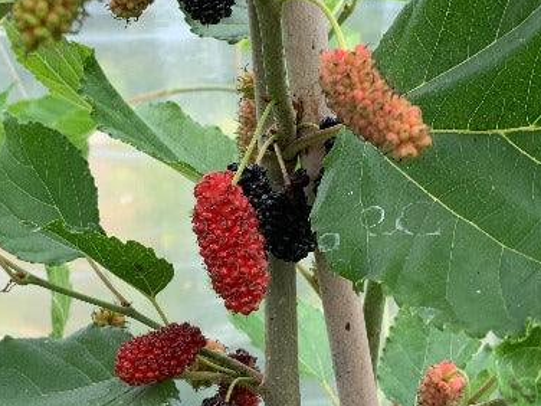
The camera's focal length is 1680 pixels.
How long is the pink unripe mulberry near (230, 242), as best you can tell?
about 3cm

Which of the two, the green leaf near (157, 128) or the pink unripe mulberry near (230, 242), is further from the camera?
the green leaf

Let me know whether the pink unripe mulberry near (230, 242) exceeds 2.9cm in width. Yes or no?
no

